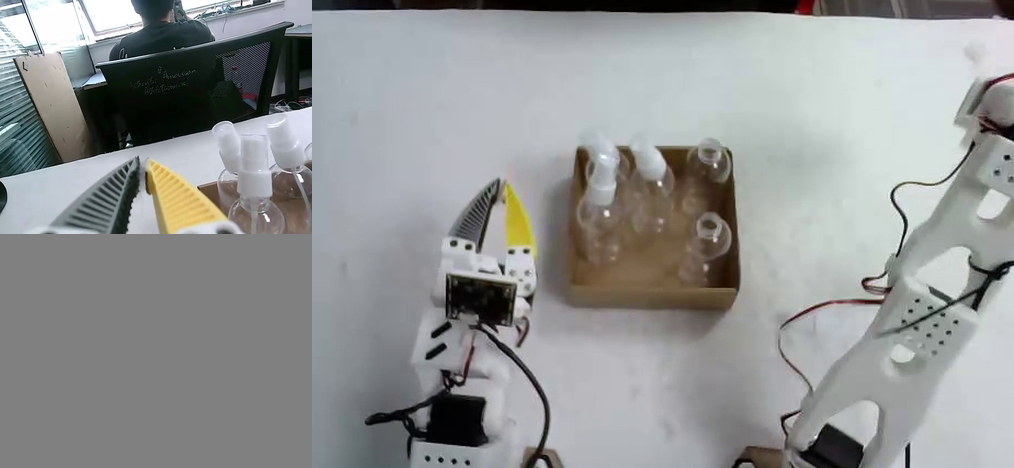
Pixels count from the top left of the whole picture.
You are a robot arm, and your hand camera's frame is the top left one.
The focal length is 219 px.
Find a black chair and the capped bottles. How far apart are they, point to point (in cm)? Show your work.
Black chair: at (195, 93), depth ≈ 59.9 cm
Capped bottles: at (256, 195), depth ≈ 16.0 cm
Gap across the image ≈ 12.6 cm
Depth gap = 59.9 - 16.0 = 43.9 cm
Straight-line distance = √(gap across the image² + depth gap²) = √(12.6² + 43.9²) = 45.7 cm
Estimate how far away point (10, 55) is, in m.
0.975
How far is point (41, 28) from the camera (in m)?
1.215
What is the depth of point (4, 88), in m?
0.917
